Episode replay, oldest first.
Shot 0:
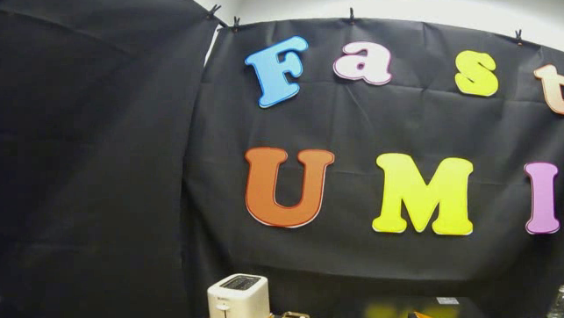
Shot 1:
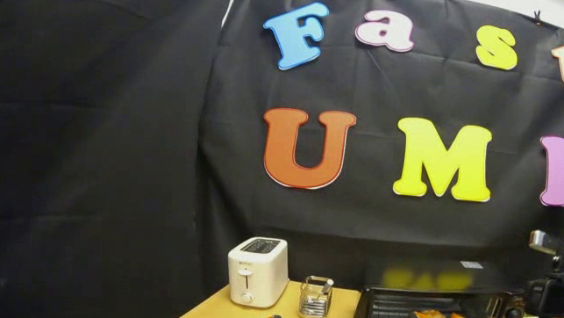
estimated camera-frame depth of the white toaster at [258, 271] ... 58.8 centimetres
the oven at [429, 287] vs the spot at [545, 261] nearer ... the oven at [429, 287]
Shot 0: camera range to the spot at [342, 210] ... 84.4 centimetres
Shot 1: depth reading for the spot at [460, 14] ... 85.5 centimetres
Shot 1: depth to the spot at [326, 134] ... 90.5 centimetres
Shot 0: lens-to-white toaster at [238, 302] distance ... 56.4 centimetres
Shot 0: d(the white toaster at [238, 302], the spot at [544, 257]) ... 99.0 centimetres
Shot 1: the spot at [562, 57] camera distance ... 65.8 centimetres
